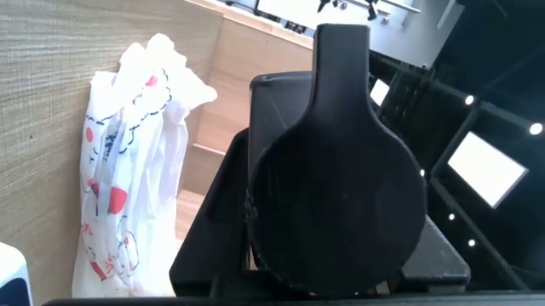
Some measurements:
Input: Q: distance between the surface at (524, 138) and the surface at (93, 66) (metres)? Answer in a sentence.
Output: In the real scene, the surface at (524, 138) and the surface at (93, 66) are separated by 3.47 meters, point to point.
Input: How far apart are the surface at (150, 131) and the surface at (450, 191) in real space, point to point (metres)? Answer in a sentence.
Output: The surface at (450, 191) lies at a distance from the surface at (150, 131) of about 3.73 meters.
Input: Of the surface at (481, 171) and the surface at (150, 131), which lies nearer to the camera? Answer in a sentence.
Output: Between the surface at (481, 171) and the surface at (150, 131), the one more in the foreground is the surface at (150, 131).
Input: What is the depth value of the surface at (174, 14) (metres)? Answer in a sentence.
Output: In camera coordinates, the surface at (174, 14) has a depth of 0.35 meters.
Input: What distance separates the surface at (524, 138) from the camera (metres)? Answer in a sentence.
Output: Along the camera's viewing axis, the surface at (524, 138) is 2.59 meters out.
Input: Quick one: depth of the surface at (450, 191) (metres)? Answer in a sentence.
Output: The estimated depth of the surface at (450, 191) from the camera is 3.22 meters.
